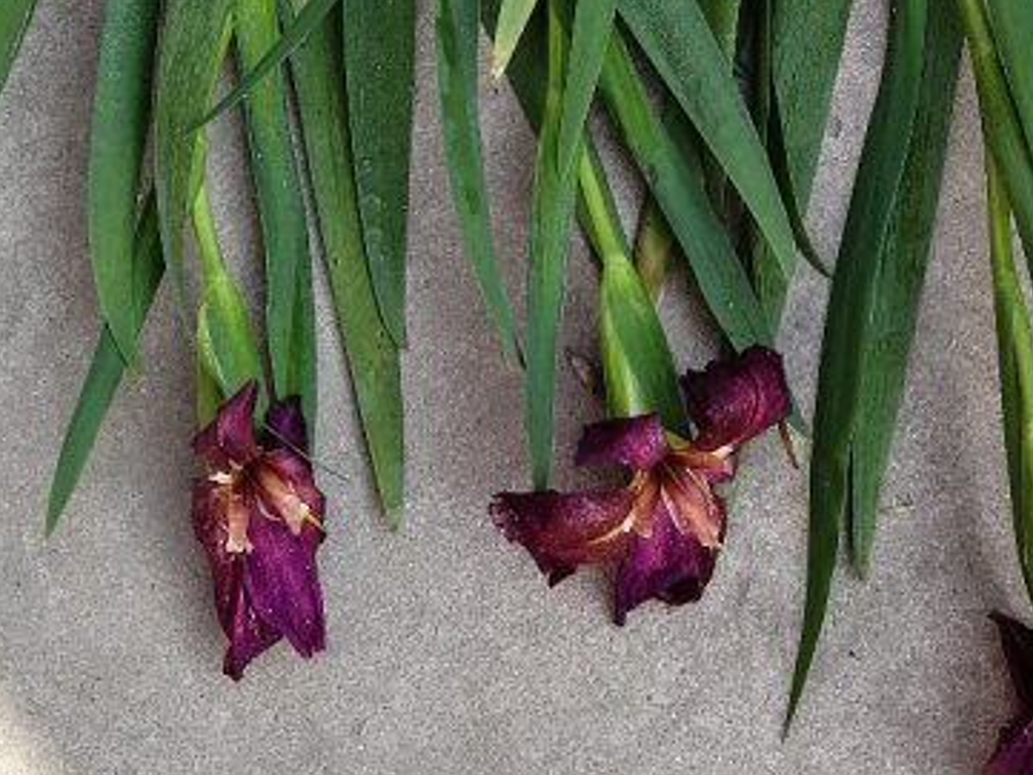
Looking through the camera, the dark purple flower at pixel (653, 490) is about 108.3 cm away.
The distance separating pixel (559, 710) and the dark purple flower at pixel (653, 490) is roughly 9.7 cm.
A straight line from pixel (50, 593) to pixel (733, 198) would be 24.9 cm long.
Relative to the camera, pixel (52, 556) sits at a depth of 116.6 cm.
